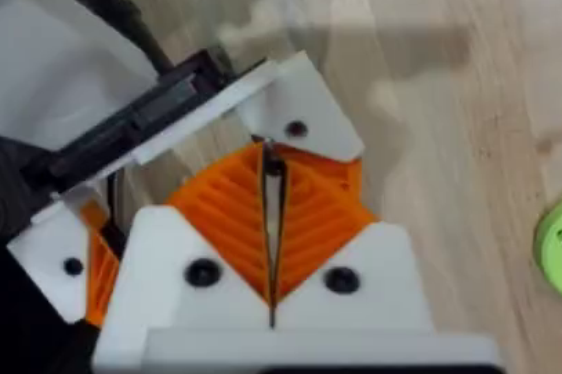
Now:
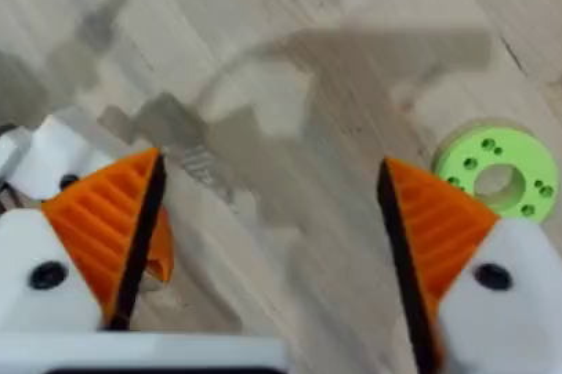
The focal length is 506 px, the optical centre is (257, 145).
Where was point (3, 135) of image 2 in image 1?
[265, 63]
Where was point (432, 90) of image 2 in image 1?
out of view
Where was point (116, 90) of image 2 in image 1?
[265, 36]
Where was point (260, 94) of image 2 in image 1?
[407, 88]
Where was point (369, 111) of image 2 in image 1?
[506, 140]
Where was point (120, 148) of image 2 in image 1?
[338, 108]
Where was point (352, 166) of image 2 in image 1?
[468, 186]
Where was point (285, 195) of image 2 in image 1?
[391, 192]
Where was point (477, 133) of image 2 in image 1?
out of view
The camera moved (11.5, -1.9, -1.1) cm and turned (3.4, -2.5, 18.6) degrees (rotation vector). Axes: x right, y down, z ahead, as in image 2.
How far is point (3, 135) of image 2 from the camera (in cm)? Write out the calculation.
Same point in image 1: (265, 63)
Lens distortion: small
Without the rotation = (265, 63) rotated by (-3.4, 2.5, -18.6) degrees = (265, 91)
Shift in x = 265 − 3 = 262 px
Pixels from centre = 265 − 257 = 8 px
Depth = (focal length × move right − pixels from centre × move ahead) / shift = (506 × 11.5 − 8 × (-1.1)) / 262 = (5819 − (-8.8)) / 262 = 5827.8 / 262 = 22.2 cm
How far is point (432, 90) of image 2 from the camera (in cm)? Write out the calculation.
Same point in image 1: out of view, so can't triangulate
Depth ≈ 38.9 cm
